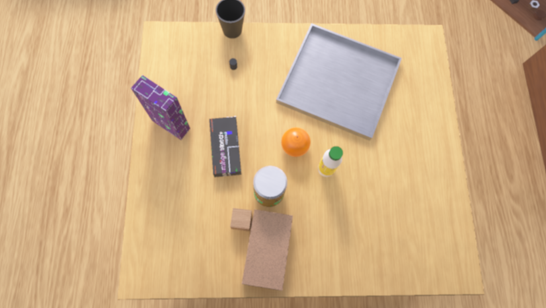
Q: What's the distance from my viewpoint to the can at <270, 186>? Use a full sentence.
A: The range from the camera to the can at <270, 186> is 0.890 m.
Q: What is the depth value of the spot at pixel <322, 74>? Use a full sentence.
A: The picture puts the spot at pixel <322, 74> at a depth of 1.095 m.
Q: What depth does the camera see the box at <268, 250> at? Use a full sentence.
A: In this image, the depth of the box at <268, 250> is roughly 0.911 m.
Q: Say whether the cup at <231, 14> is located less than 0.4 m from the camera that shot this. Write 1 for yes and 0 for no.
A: 0
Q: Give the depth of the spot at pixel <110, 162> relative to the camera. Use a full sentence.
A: By my estimate, the spot at pixel <110, 162> is 1.684 m from the camera.
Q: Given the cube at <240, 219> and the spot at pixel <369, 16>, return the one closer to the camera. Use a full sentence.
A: Out of the cube at <240, 219> and the spot at pixel <369, 16>, closest to the camera is the cube at <240, 219>.
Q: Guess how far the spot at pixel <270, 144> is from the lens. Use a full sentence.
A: The spot at pixel <270, 144> appears at a camera distance of 1.034 m.
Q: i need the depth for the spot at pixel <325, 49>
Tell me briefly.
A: The depth of the spot at pixel <325, 49> is 1.118 m.
